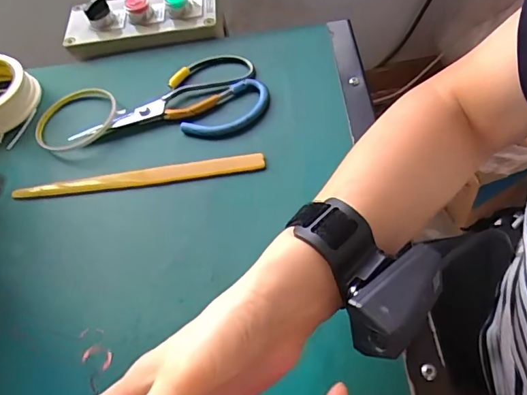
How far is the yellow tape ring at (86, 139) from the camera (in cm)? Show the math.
Edge pixels: (36, 140), (116, 100)
Physical span across the line of sight ≈ 9.0 cm
Span in the image = √((116 − 36)² + (140 − 100)²) = 89 px
Focal length ≈ 460 px
Depth = focal length × physical span / span in the image = 460 × 9.0 / 89 = 46.5 cm
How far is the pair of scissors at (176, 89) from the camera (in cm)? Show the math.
Edge pixels: (68, 140), (248, 59)
Physical span across the line of sight ≈ 20.5 cm
Span in the image = √((248 − 68)² + (140 − 59)²) = 197 px
Depth = focal length × physical span / span in the image = 460 × 20.5 / 197 = 47.9 cm
